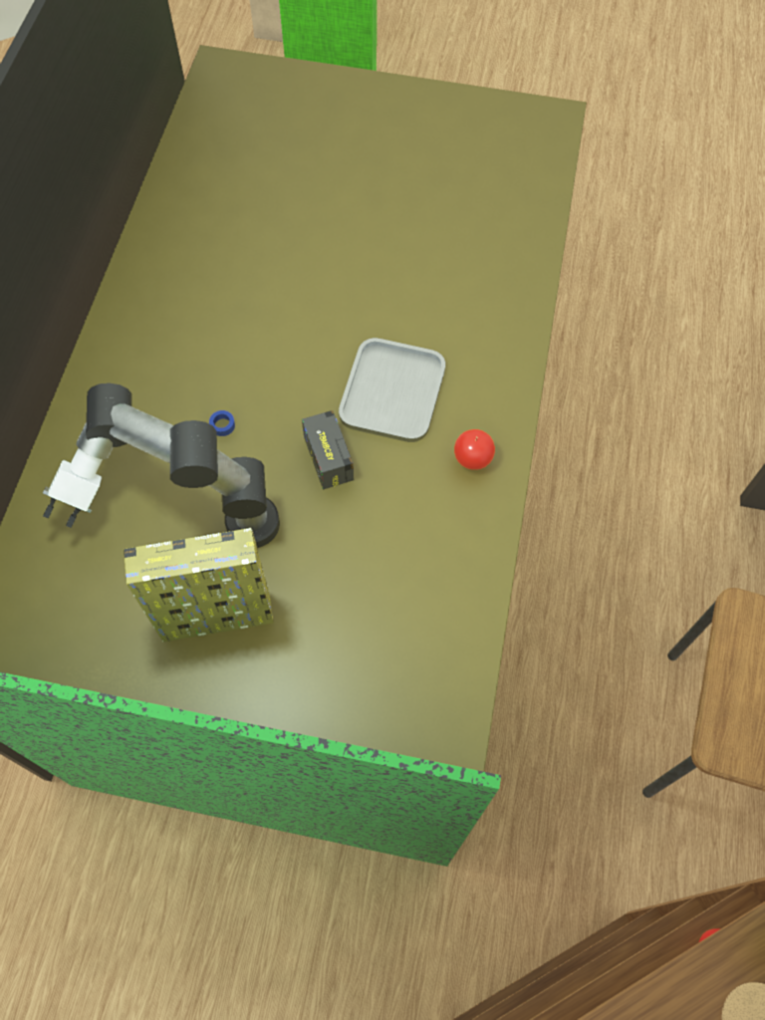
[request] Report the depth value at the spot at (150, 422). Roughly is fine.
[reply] In camera coordinates, the spot at (150, 422) has a depth of 1.6 m.
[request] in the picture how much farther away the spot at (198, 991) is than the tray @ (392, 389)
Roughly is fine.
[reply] Along the optical axis, the spot at (198, 991) is offset behind the tray @ (392, 389) by 0.3 m.
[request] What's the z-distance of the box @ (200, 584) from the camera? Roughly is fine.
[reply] Seen from the camera, the box @ (200, 584) lies at a depth of 1.5 m.
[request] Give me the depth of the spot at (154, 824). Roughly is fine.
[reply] The spot at (154, 824) appears at a camera distance of 2.4 m.
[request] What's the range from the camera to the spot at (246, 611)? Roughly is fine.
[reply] The estimated depth of the spot at (246, 611) from the camera is 1.6 m.
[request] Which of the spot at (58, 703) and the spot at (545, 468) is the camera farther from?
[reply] Out of the spot at (58, 703) and the spot at (545, 468), the one further from the camera is the spot at (545, 468).
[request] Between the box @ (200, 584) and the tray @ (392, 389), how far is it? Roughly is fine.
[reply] The tray @ (392, 389) and the box @ (200, 584) are 0.6 m apart.
